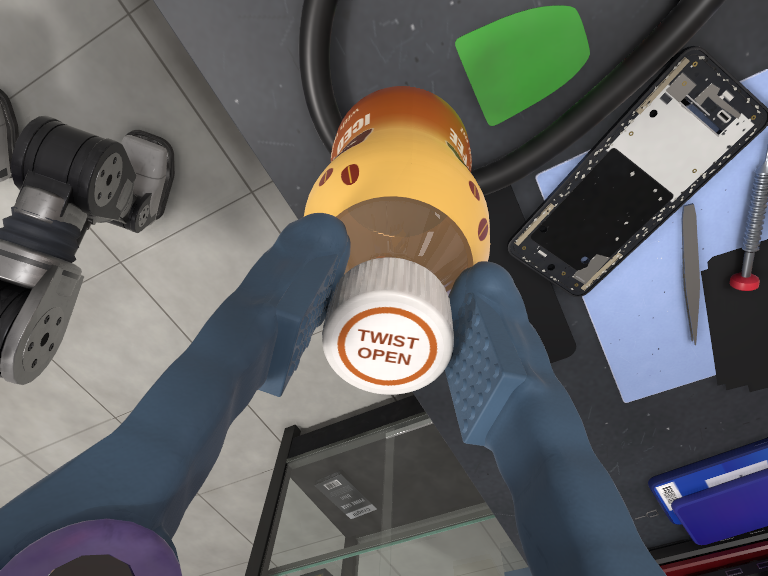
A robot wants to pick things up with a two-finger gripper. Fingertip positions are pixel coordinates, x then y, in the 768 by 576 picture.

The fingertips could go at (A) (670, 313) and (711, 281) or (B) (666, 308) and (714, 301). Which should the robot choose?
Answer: B

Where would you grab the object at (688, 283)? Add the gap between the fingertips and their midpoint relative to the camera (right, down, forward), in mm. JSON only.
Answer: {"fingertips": [[667, 292], [712, 283]], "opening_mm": 30, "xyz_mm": [222, 0, 372]}

